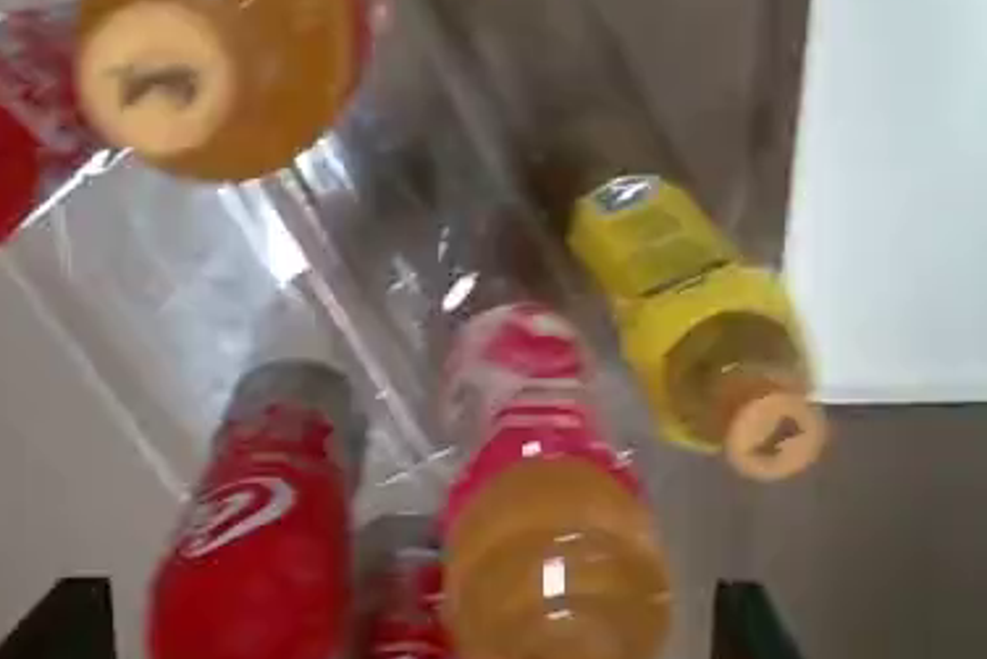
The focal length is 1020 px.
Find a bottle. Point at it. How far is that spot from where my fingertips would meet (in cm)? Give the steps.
Where the fingertips would meet: at (420, 597), depth ≈ 15.6 cm
Bottle: at (250, 581), depth ≈ 25.1 cm
Forward = object depth - fingertip depth = 25.1 - 15.6 = 9.5 cm
Right of the fingertips ≈ -4.7 cm
Down from the fingertips ≈ 2.7 cm
Distance = √(forward² + right² + down²) = √(9.5² + (-4.7)² + 2.7²) = 10.9 cm
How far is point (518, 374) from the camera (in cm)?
37.8
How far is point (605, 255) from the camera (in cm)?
44.4
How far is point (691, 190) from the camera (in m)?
0.506
